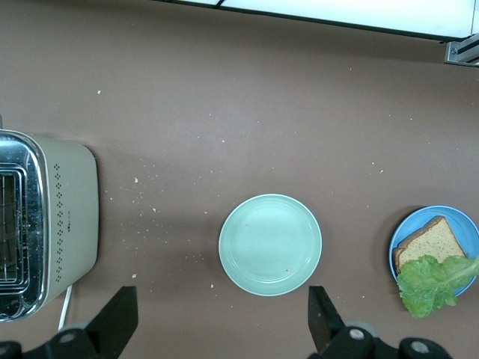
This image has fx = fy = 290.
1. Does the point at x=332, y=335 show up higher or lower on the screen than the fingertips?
The point at x=332, y=335 is lower in the frame.
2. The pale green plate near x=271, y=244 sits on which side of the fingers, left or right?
It's right for the pale green plate near x=271, y=244.
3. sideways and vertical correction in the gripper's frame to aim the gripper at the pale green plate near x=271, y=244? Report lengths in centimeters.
It's 6.7cm right and 9.5cm down.
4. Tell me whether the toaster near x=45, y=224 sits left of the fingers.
yes
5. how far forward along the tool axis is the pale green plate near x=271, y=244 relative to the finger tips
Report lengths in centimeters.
Approximately 39.8cm.
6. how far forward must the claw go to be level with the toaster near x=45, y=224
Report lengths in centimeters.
Approximately 20.6cm.
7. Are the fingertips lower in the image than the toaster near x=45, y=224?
Yes.
